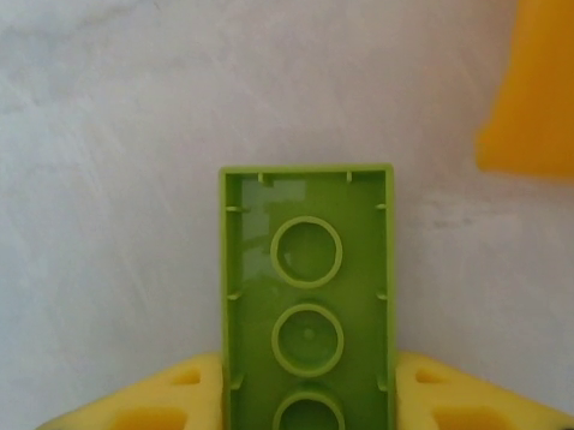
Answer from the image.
Please compute the straight-line distance between the olive-green lego at [308, 273] and point [486, 311].
39mm
What's the depth of the olive-green lego at [308, 273] in this frame?
87mm
Which object lies further away from the lens, point [509, 117] or point [486, 311]?
point [486, 311]
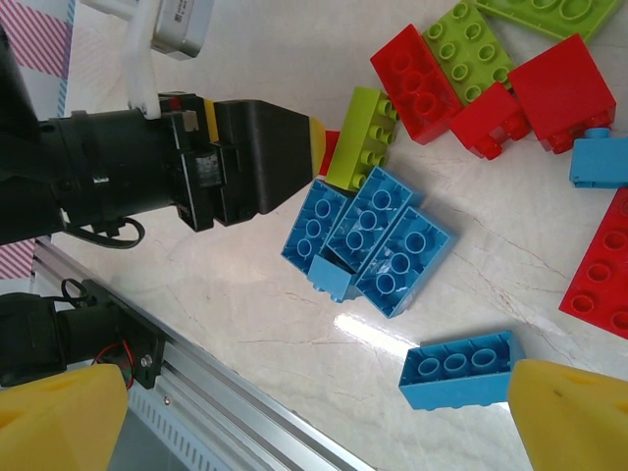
Please compute the straight-line distance between point [322, 254] and point [66, 312].
338mm
What's the depth of point [441, 444] in this frame?
240mm
Which object lies further away from the lens, point [48, 314] or the blue brick at [458, 368]?
point [48, 314]
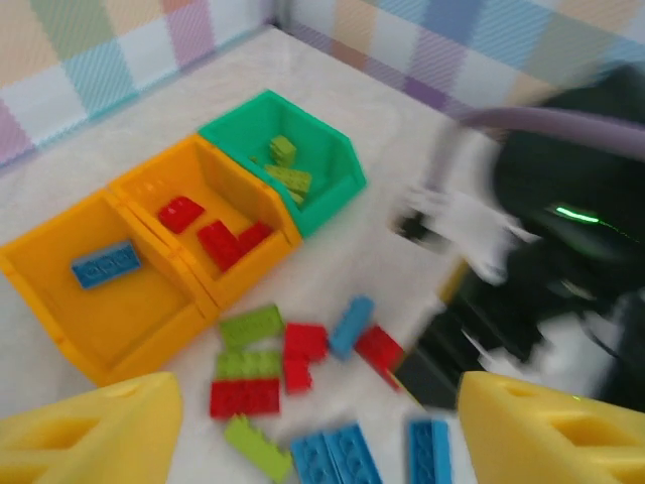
Please compute the straight-line distance between point [412, 122] and the blue brick at [106, 264].
480mm
What's the depth of the blue brick at [106, 264] in this frame?
425mm
Which object lies further away from the lens, point [390, 215] or point [184, 57]?
point [184, 57]
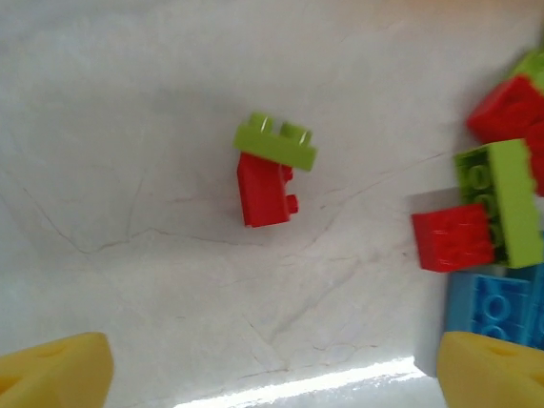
Please compute the straight-line distance between the green brick at [276, 143] and the red brick at [265, 193].
25mm
What's the depth of the green brick at [276, 143] in this frame?
140mm
Which object lies further away from the lens, point [162, 164] or the red brick at [265, 193]?
point [162, 164]
